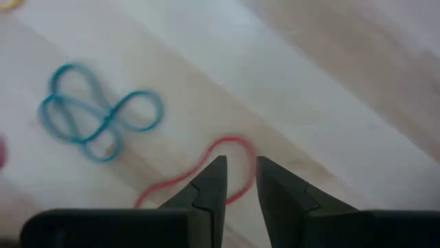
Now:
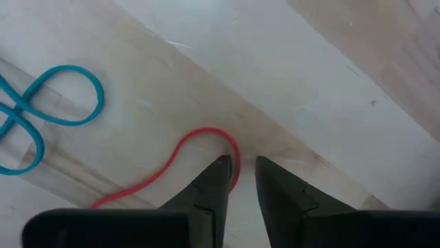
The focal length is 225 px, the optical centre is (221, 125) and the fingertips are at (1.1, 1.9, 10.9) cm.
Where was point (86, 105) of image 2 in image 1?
[150, 118]
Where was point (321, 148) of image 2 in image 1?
[324, 160]
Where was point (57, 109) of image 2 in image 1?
[132, 119]
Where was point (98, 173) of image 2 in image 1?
[154, 166]
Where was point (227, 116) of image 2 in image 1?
[246, 130]
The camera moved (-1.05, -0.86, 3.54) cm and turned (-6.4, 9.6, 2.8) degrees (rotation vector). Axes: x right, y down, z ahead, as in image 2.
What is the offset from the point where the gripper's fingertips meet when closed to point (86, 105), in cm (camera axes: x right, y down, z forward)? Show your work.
In image 1: (150, 118)
Lens distortion: small
With the camera's turn undone = (150, 118) rotated by (6.4, -9.6, -2.8) degrees = (104, 96)
Shift in x = 104 - 86 = 18 px
Pixels from centre = 104 - 221 = -117 px
Depth = (focal length * move right - pixels from centre * move ahead) / shift = (225 * (-1.05) - (-117) * 3.54) / 18 = (-236.25 - (-414.18)) / 18 = 177.93 / 18 = 9.9 cm
Right of the camera = (x - centre x) * depth / focal length = (86 - 221) * 9.9 / 225 = -5.9 cm
Down from the camera = (y - centre y) * depth / focal length = (105 - 125) * 9.9 / 225 = -0.9 cm
Offset = (right, down, depth) - fingertips = (-5.9, -0.9, 9.9) - (1.1, 1.9, 10.9) = (-7.0, -2.8, -1.0) cm
Between the fingers? no
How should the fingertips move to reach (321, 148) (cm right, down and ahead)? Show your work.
In image 1: (324, 160)
Lens distortion: small
With the camera's turn undone = (324, 160) rotated by (6.4, -9.6, -2.8) degrees = (281, 129)
Shift in x = 281 - 321 = -40 px
Pixels from centre = 281 - 221 = 60 px
Depth = (focal length * move right - pixels from centre * move ahead) / shift = (225 * (-1.05) - 60 * 3.54) / (-40) = (-236.25 - 212.4) / (-40) = -448.65 / (-40) = 11.2 cm
Right of the camera = (x - centre x) * depth / focal length = (321 - 221) * 11.2 / 225 = 5.0 cm
Down from the camera = (y - centre y) * depth / focal length = (148 - 125) * 11.2 / 225 = 1.1 cm
Offset = (right, down, depth) - fingertips = (5.0, 1.1, 11.2) - (1.1, 1.9, 10.9) = (3.9, -0.8, 0.3) cm
Between the fingers? maybe
